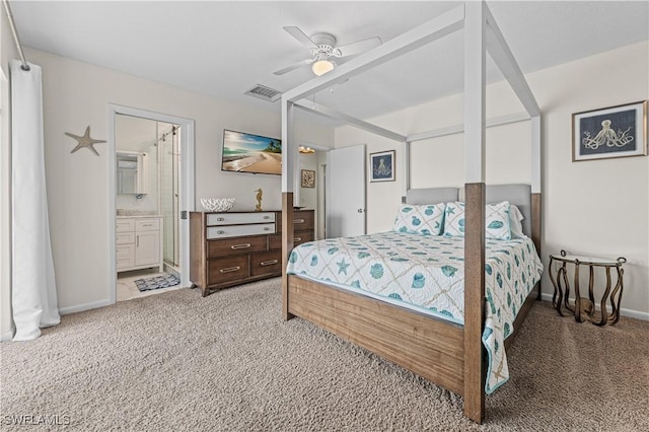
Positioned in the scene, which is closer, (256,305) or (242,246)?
(256,305)

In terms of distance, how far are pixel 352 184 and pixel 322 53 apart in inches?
106

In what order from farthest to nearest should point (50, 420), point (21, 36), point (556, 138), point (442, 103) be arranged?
point (442, 103), point (556, 138), point (21, 36), point (50, 420)

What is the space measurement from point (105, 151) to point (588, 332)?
15.4ft

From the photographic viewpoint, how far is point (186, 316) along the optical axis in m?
2.71

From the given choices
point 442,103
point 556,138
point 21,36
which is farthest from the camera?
point 442,103

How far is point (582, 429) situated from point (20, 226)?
12.5ft

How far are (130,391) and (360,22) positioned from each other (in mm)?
2845

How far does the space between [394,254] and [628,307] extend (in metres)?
2.43

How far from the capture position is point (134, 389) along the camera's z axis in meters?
1.63

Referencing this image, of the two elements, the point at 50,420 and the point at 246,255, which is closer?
the point at 50,420

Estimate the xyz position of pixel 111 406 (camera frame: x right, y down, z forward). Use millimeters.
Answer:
(-1091, 971, 1498)

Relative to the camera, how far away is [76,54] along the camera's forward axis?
2715mm

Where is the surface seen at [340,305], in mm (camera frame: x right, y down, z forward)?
(112, 641, 2094)

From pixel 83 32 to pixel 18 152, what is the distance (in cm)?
109

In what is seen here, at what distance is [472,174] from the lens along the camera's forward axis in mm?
1402

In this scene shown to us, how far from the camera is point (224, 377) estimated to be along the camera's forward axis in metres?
1.75

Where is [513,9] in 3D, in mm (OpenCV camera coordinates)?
(1349, -1472, 2092)

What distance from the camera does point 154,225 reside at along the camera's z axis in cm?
463

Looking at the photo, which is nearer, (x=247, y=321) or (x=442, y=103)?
(x=247, y=321)

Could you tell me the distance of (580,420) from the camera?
1.39 m

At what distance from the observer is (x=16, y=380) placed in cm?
171

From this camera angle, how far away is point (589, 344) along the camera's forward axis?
2129 mm
